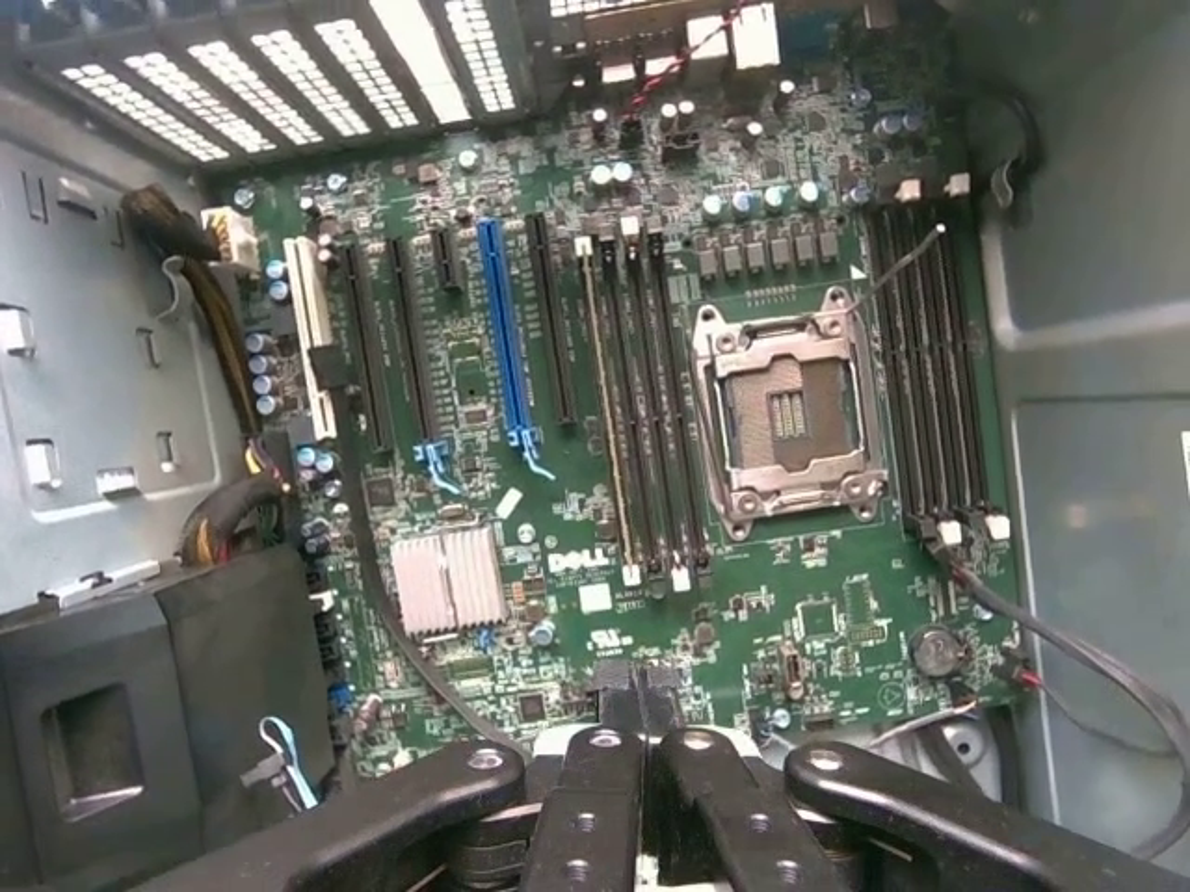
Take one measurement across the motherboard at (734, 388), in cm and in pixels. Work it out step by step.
True size ≈ 30.6 cm
Opposite edges: (295, 448), (988, 354)
Size in pixels = sqrt((988 - 295)^2 + (448 - 354)^2) = 699 px
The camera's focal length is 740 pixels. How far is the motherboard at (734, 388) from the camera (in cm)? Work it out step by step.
Depth = focal length * true size / size in pixels = 740 * 30.6 / 699 = 32.4 cm
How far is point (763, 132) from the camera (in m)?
0.313
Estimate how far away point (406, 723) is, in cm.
33.1
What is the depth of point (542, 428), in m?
0.323
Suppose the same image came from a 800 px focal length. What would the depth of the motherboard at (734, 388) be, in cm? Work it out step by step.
Depth = focal length * true size / size in pixels = 800 * 30.6 / 699 = 35.0 cm
